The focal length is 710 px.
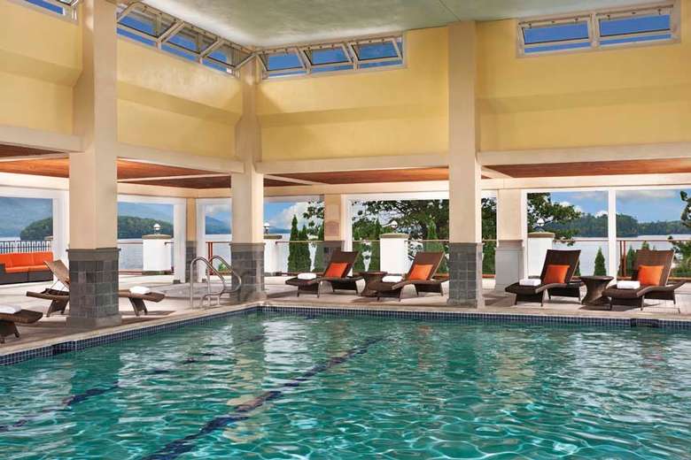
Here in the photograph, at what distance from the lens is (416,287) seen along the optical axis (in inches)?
637

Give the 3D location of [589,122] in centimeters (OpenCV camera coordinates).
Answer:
(447, -197, 1300)

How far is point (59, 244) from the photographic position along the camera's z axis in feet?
66.0

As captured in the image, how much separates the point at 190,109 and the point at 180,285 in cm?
775

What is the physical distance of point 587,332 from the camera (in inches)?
446

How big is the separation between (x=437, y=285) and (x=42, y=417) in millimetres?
10384

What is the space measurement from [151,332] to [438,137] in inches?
257

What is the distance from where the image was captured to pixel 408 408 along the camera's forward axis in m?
6.82

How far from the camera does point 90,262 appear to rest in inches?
434

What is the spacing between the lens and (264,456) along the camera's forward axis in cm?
552

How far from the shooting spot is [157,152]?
1269 centimetres

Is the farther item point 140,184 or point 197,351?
point 140,184

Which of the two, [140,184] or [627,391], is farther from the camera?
[140,184]

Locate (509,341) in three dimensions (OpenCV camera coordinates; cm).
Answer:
(244, 167, 1055)

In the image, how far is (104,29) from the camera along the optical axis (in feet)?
36.3

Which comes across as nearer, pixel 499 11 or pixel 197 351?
pixel 197 351

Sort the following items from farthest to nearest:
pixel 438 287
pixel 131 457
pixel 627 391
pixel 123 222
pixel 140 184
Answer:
pixel 123 222 → pixel 140 184 → pixel 438 287 → pixel 627 391 → pixel 131 457

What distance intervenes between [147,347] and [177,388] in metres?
2.83

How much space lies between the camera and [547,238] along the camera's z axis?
18.5m

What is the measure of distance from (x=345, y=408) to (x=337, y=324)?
18.7ft

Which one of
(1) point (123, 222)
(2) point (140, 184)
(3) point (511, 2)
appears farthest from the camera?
(1) point (123, 222)

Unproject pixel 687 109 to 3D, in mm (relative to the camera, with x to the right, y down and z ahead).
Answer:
(5937, -2102, 12328)

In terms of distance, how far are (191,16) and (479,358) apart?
25.5ft
